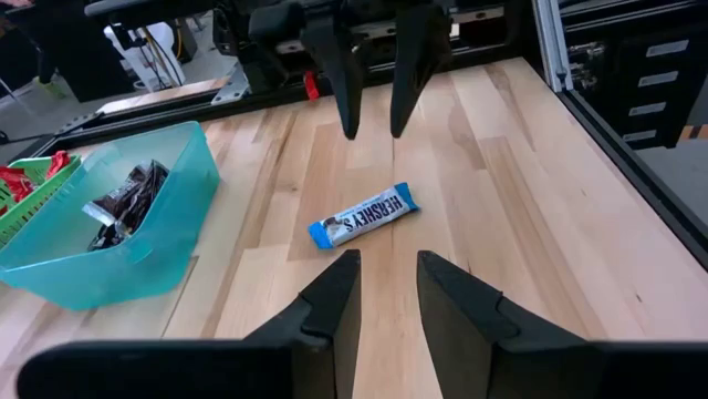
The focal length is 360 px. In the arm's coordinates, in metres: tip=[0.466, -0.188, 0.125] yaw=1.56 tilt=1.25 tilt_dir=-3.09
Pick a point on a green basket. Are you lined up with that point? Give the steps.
Green basket: pixel (20, 212)
Spot straight below the gripper: below the picture
Offset right in the picture ≈ -0.368 m
Offset up in the picture ≈ 0.195 m
Picture right, in the arm's axes = (cos(yaw), sin(yaw)) = (cos(1.56), sin(1.56)) = (0.011, 1.000)
Picture up, in the arm's axes = (-sin(yaw), cos(yaw)) = (-1.000, 0.011)
Move = offset right × picture right + offset up × picture up = -0.368 × (0.011, 1.000) + 0.195 × (-1.000, 0.011) = (-0.199, -0.366) m
Target = tip + move = (0.466, -0.188) + (-0.199, -0.366) = (0.267, -0.554) m
Distance to move = √((-0.199)² + (-0.366)²) = 0.417 m
Lined up (within 0.02 m)? 0.417 ≥ 0.02, so no
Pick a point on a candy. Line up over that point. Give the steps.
Candy: pixel (392, 204)
Spot straight below the gripper: below the picture
Offset right in the picture ≈ -0.002 m
Offset up in the picture ≈ 0.158 m
Picture right, in the arm's axes = (cos(yaw), sin(yaw)) = (cos(1.56), sin(1.56)) = (0.011, 1.000)
Picture up, in the arm's axes = (-sin(yaw), cos(yaw)) = (-1.000, 0.011)
Move = offset right × picture right + offset up × picture up = -0.002 × (0.011, 1.000) + 0.158 × (-1.000, 0.011) = (-0.158, 0.000) m
Target = tip + move = (0.466, -0.188) + (-0.158, 0.000) = (0.308, -0.188) m
Distance to move = √((-0.158)² + 0.000²) = 0.158 m
Already lined up (within 0.02 m)? 0.158 ≥ 0.02, so no
